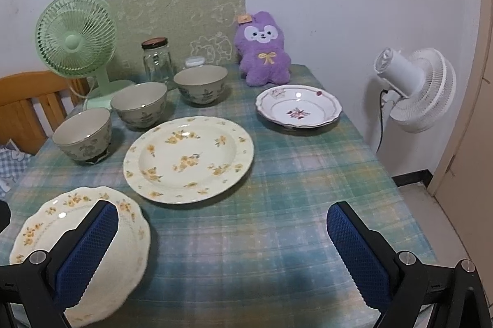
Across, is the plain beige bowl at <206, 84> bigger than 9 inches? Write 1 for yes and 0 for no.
0
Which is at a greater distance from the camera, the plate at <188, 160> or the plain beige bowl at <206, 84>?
plain beige bowl
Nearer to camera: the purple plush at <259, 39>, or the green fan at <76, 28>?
green fan
